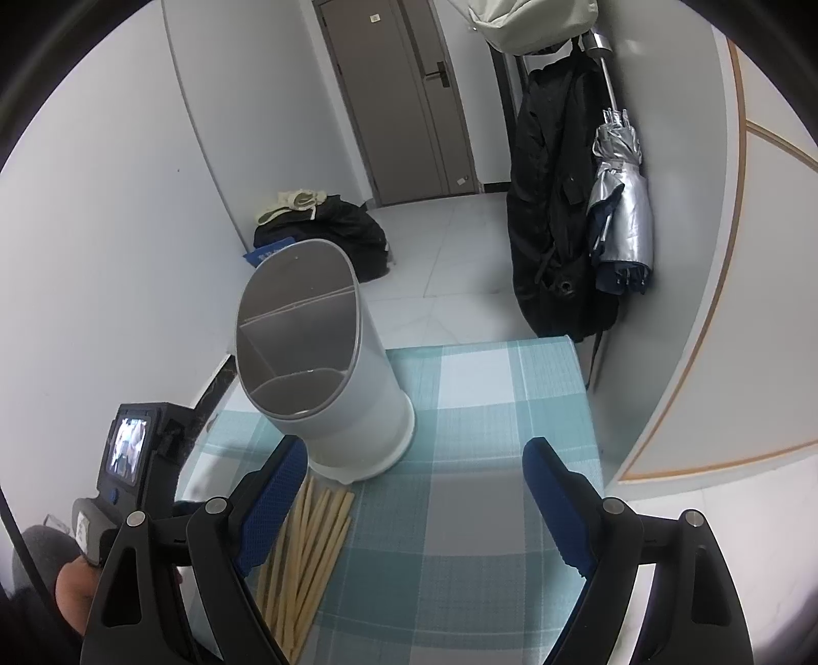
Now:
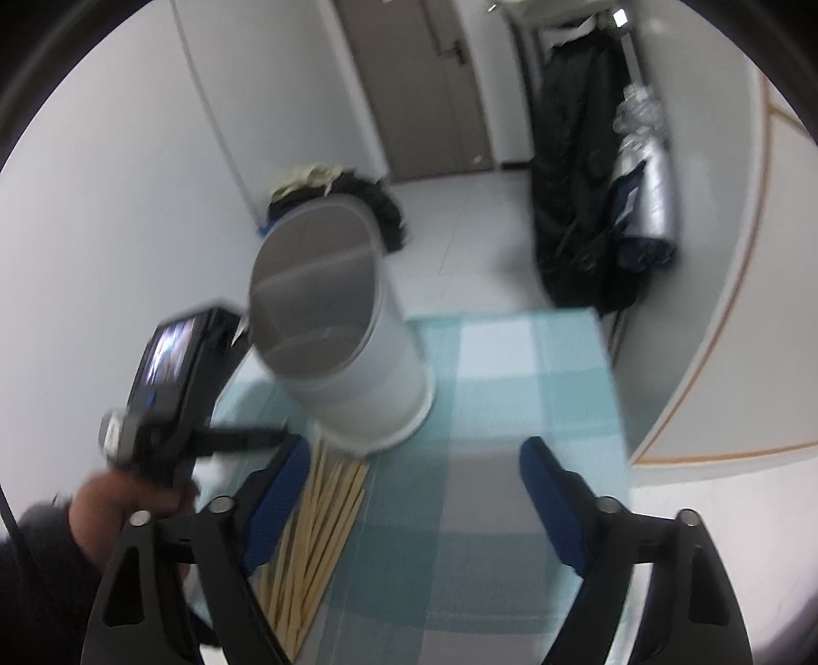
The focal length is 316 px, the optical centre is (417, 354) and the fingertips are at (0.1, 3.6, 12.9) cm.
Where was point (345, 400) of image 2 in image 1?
[330, 434]
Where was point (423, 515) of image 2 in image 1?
[407, 540]
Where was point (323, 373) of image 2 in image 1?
[309, 411]
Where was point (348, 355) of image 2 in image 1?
[332, 391]
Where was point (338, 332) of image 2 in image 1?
[322, 369]
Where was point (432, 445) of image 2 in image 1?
[415, 472]
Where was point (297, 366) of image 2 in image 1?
[282, 404]
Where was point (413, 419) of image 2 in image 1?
[396, 449]
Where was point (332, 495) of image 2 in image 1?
[320, 522]
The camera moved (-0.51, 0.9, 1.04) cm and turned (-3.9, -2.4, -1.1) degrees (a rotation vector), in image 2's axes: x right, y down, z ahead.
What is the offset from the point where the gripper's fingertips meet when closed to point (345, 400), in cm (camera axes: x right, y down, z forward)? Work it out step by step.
Same point in image 1: (330, 434)
Lens distortion: small
With the camera's turn undone = (330, 434) rotated by (3.9, 2.4, 1.1) degrees = (344, 409)
Parallax in y = 409 − 400 = 9 px, too small to triangulate
Estimated depth ≈ 20.4 cm
Right of the camera ≈ -4.8 cm
Down from the camera ≈ 3.1 cm
Offset = (right, down, depth) − fingertips = (-4.8, 3.1, 20.4) − (0.1, 3.6, 12.9) = (-4.9, -0.5, 7.5) cm
Would the fingertips close on that exact spot? no
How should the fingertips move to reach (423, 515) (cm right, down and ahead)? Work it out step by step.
Same point in image 1: (407, 540)
Lens distortion: too large to triangulate
Estimated depth ≈ 21.1 cm
Right of the camera ≈ 0.4 cm
Down from the camera ≈ 11.9 cm
Offset = (right, down, depth) − fingertips = (0.4, 11.9, 21.1) − (0.1, 3.6, 12.9) = (0.3, 8.3, 8.2) cm
Would the fingertips close on that exact spot? no
